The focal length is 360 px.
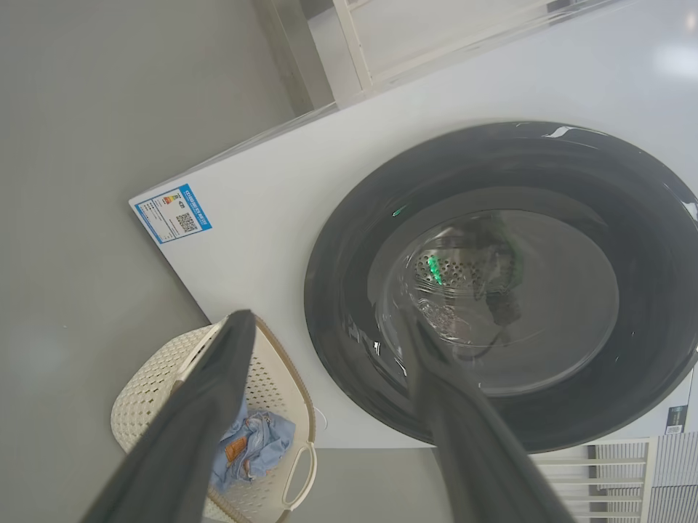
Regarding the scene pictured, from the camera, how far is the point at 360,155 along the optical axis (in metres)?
0.394

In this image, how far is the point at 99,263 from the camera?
0.455 metres

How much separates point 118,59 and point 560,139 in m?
0.628

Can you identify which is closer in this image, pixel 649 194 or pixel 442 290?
pixel 649 194

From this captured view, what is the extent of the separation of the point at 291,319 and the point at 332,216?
20.3cm

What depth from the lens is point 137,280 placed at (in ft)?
1.646

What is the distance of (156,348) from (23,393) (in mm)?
171

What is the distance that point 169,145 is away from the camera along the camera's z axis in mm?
605

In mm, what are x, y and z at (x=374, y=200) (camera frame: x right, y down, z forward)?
(27, -66, 387)

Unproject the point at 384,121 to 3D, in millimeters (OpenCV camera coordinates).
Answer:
(36, -146, 373)

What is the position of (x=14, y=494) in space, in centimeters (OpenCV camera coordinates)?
(-32.6, 22.9, 32.8)

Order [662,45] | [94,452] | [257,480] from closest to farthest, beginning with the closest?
[662,45] → [94,452] → [257,480]

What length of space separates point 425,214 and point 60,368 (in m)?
0.443

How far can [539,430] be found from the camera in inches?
20.23

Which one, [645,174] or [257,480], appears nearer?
[645,174]

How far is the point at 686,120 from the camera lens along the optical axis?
31.7 cm

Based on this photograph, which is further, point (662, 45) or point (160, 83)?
point (160, 83)

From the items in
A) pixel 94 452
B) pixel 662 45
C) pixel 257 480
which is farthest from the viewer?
pixel 257 480

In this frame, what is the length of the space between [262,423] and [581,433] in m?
0.445

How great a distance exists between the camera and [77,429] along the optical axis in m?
0.394

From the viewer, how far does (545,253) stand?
0.441 m

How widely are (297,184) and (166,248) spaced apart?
0.773 feet

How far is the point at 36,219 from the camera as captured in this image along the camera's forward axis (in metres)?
0.392
